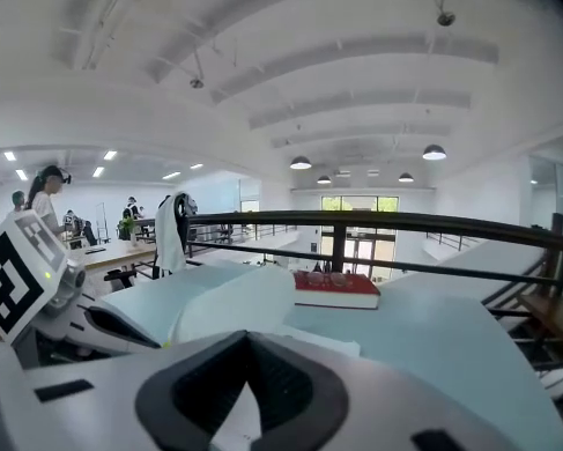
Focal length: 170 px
Q1. Estimate the distance between the camera and the spot at pixel (410, 302).
A1. ~0.45 metres

Q2. Quick one: depth of the spot at pixel (402, 254)?
A2. ~5.78 metres

Q3. Of the spot at pixel (97, 178) and the spot at pixel (373, 293), which one is farther from the camera?
A3. the spot at pixel (97, 178)

